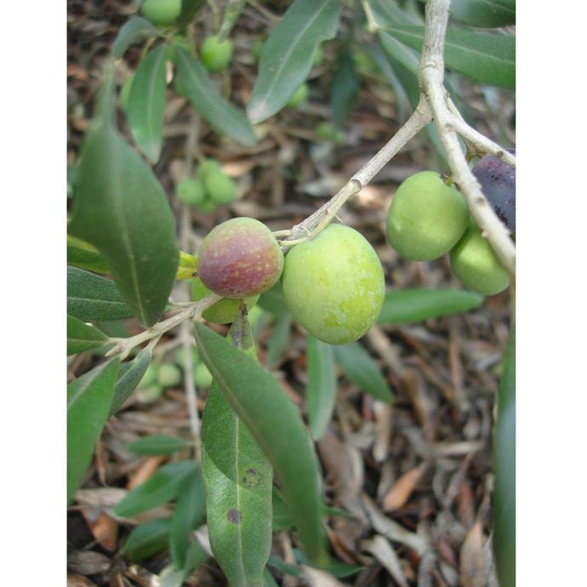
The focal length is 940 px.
<question>Hey, how wide's the narrow green leaf seen at (x=237, y=482)?</question>
<answer>1.3 centimetres</answer>
<question>Whats the length of the narrow green leaf seen at (x=237, y=482)
a. 3.3 centimetres b. 5.4 centimetres c. 2.0 centimetres d. 1.2 centimetres</question>
<answer>b. 5.4 centimetres</answer>
<question>Judging by the image, how wide do you think the unripe olive seen at (x=334, y=285) is?
a. 1.9 centimetres b. 3.8 centimetres</question>
<answer>a. 1.9 centimetres</answer>
<question>Looking at the purple olive seen at (x=240, y=259), how wide is it?</question>
<answer>1.6 centimetres</answer>
